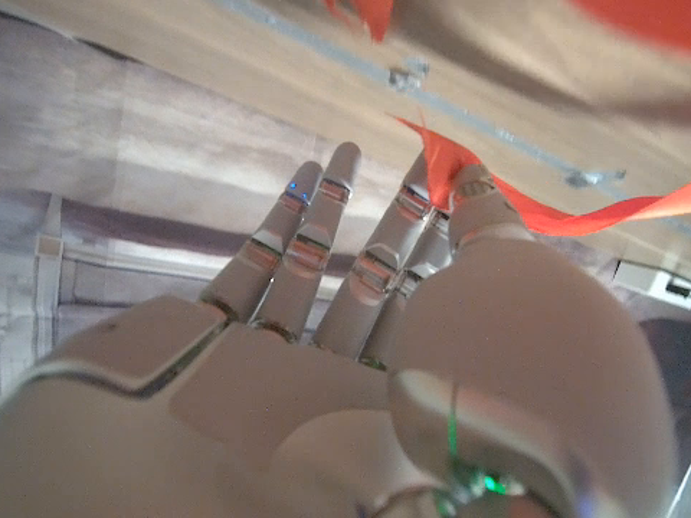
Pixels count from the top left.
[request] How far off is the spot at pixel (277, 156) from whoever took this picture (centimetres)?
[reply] Depth: 44.1cm.
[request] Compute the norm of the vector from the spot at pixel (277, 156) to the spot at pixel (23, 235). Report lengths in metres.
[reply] It comes to 0.316m.
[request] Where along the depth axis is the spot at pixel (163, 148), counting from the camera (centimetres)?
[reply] I'd say 40.1cm.
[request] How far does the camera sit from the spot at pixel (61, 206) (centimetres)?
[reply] 38.8cm, roughly.
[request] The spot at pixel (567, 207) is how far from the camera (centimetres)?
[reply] It's about 36.6cm away.
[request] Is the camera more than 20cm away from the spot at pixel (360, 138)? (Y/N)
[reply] Y.
